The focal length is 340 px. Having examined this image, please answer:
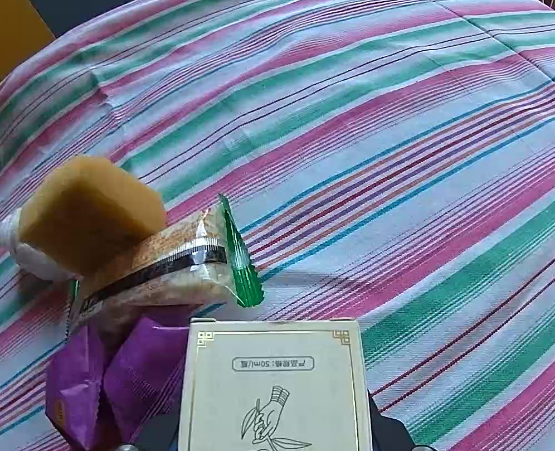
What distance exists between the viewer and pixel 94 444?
10.2 centimetres

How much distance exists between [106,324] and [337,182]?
133 millimetres

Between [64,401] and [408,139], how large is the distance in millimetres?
220

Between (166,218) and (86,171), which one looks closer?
(86,171)

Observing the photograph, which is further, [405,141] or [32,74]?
[32,74]

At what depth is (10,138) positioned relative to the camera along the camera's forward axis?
0.873ft

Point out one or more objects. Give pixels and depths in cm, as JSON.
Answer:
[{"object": "yellow sponge", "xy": [86, 219], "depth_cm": 14.0}, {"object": "purple packet", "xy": [115, 386], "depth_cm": 10.7}, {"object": "green-edged snack packet", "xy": [169, 275], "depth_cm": 13.2}, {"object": "hand-and-leaf drawing", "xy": [268, 437], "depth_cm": 7.5}]

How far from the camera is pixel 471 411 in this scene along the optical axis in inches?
4.28

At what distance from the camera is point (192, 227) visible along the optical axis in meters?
0.150

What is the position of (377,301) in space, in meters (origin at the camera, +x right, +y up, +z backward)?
(0.044, -0.032, -0.143)

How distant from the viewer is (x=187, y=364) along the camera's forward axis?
0.093m

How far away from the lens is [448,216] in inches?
6.17

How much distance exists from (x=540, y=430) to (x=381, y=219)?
0.127 metres

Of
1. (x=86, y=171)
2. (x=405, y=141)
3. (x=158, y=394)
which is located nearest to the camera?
(x=158, y=394)

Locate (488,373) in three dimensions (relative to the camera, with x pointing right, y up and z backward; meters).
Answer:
(0.091, -0.058, -0.115)

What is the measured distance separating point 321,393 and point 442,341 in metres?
0.072

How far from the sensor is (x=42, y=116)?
10.51 inches

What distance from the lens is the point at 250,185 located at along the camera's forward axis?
0.190m
